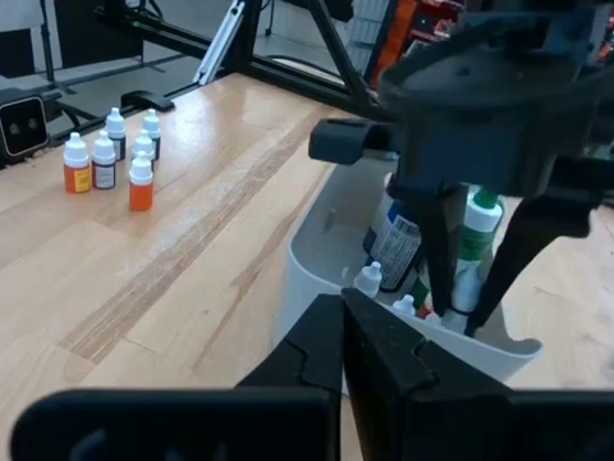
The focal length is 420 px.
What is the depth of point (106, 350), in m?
0.233
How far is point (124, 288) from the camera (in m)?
0.272
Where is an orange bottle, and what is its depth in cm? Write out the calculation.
Pixel: (140, 167)
Endpoints: (141, 158), (141, 210)
Size in the image = 210 - 158 = 52 px
True size ~ 4.3 cm
Distance = focal length * true size / size in the image = 420 * 4.3 / 52 = 34.7 cm
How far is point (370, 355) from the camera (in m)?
0.076
